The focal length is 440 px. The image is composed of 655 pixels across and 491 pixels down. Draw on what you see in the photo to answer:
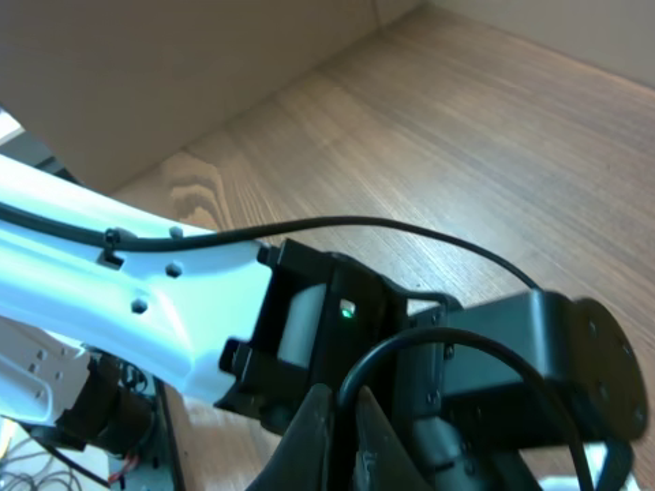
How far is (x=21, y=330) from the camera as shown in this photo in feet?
1.064

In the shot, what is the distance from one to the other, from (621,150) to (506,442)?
0.478m

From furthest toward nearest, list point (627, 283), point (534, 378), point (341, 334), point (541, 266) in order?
point (541, 266)
point (627, 283)
point (341, 334)
point (534, 378)

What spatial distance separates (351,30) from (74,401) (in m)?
0.811

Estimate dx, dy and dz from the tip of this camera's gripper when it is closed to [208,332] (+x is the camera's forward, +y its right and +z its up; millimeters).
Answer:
(71, -48, 2)

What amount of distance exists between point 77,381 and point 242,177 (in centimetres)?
45.0

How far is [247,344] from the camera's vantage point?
0.557 feet

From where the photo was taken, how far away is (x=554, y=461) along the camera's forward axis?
1.171ft

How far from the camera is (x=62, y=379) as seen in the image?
1.196 feet

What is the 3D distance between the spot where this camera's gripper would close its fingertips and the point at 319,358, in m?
0.082

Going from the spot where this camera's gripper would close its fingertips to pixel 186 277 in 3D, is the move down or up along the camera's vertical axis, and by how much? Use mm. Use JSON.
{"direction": "up", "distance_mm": 22}

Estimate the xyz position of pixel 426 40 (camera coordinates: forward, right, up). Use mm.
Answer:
(823, 187, 387)

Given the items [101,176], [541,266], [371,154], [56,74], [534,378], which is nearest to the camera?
[534,378]

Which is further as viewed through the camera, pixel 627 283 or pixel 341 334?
pixel 627 283

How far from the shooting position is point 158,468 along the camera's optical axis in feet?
1.494

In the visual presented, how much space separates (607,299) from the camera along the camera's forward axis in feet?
1.372

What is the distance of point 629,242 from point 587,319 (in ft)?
1.135

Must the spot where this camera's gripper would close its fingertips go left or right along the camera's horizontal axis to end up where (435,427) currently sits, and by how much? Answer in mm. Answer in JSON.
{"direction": "right", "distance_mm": 47}

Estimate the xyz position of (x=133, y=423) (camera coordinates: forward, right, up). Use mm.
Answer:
(459, -199, -183)

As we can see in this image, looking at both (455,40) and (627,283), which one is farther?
(455,40)

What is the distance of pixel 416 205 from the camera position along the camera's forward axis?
1.909ft

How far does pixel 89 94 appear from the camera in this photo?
2.537 feet

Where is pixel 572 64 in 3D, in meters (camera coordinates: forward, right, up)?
(0.639, 0.365, 0.269)

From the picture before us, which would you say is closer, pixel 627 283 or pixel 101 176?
pixel 627 283

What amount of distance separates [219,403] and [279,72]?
821 millimetres

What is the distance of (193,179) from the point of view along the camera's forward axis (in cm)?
82.0

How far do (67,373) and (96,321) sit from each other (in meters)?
0.266
